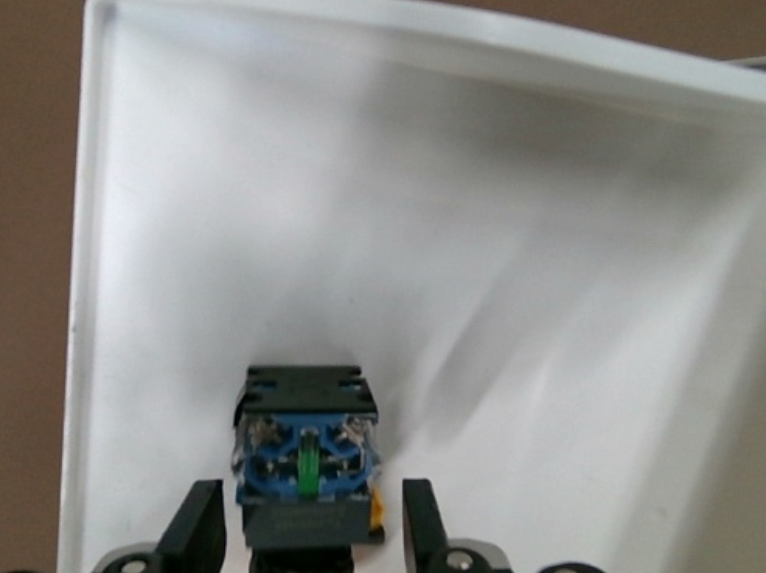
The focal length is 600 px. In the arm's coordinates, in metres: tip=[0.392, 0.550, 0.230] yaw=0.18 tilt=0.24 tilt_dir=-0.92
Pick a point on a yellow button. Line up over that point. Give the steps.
Yellow button: pixel (302, 482)
Spot straight below the gripper: (312, 508)
Gap right in the image ≈ -0.002 m
Gap up in the image ≈ 0.013 m
Image right, in the arm's axes = (cos(yaw), sin(yaw)) = (cos(0.18), sin(0.18)) = (0.984, 0.179)
Image up, in the arm's axes = (-sin(yaw), cos(yaw)) = (-0.179, 0.984)
Move = gap right * image right + gap up * image up = -0.002 * (0.984, 0.179) + 0.013 * (-0.179, 0.984) = (-0.004, 0.012) m
Target = tip + move = (0.392, 0.550) + (-0.004, 0.012) = (0.388, 0.562) m
Distance to move = sqrt((-0.004)^2 + 0.012^2) = 0.013 m
Lined up before the move (within 0.02 m)? 0.013 < 0.02, so yes
